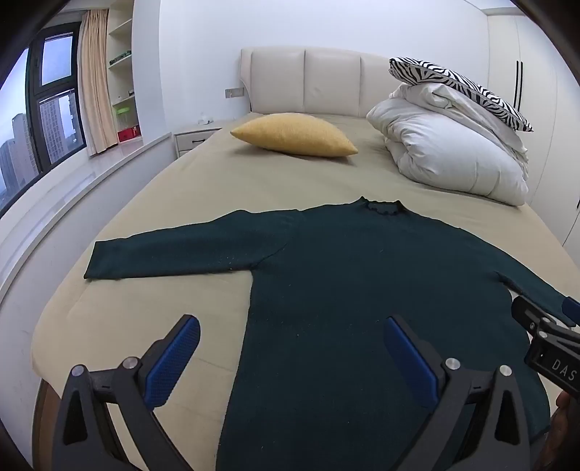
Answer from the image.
Distance of the spot at column 222, row 85 from the lens in inches?

62.8 inches.

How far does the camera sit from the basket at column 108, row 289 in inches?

I'd need a view that shows the basket, and this one doesn't.

Which is closer: the bundled white duvet at column 446, row 152, the spot at column 447, row 341?

The spot at column 447, row 341 is closer.

